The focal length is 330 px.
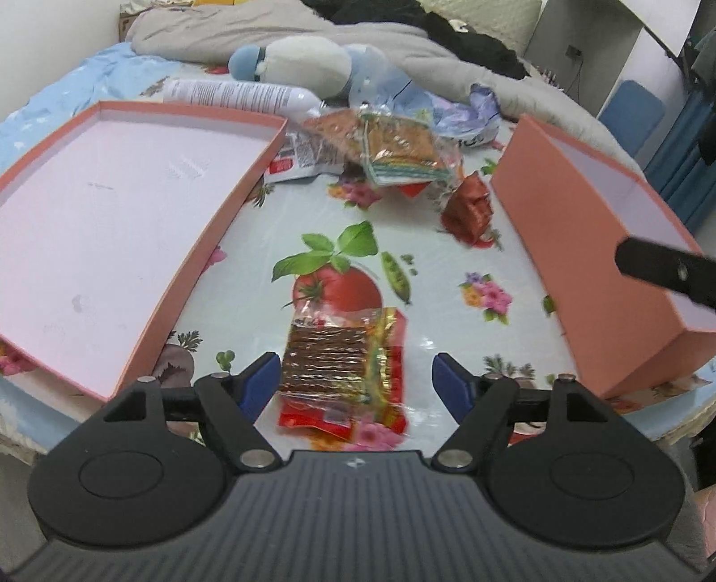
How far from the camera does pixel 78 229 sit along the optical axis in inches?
8.81

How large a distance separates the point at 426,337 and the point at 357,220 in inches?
5.16

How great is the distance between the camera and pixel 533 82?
862 millimetres

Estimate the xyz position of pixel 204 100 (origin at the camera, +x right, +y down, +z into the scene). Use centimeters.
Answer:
(-19.4, -22.8, 34.7)

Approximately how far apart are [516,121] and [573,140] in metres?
0.370

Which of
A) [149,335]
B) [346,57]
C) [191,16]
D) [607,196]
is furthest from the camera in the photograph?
[191,16]

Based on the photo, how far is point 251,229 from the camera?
0.276 meters

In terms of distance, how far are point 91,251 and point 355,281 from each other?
0.751 ft

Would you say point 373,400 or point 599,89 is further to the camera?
point 599,89

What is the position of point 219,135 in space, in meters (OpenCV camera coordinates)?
(-0.169, -0.178, 0.359)

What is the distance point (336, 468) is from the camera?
57mm

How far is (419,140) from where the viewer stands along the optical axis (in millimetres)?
360

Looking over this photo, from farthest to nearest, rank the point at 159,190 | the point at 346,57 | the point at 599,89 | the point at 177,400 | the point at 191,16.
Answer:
the point at 599,89
the point at 191,16
the point at 346,57
the point at 159,190
the point at 177,400

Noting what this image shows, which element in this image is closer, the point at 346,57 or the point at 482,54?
the point at 346,57

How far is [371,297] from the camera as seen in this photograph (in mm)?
258

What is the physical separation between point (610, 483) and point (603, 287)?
0.259 meters

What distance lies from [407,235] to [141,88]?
527 mm

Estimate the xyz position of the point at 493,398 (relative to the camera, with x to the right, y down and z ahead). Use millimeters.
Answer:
(38, 33, 85)

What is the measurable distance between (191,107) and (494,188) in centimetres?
41.9

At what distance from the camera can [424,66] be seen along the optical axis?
571 mm

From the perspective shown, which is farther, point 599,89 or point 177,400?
point 599,89

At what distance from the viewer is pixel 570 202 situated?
0.281m

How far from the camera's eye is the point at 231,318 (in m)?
0.216
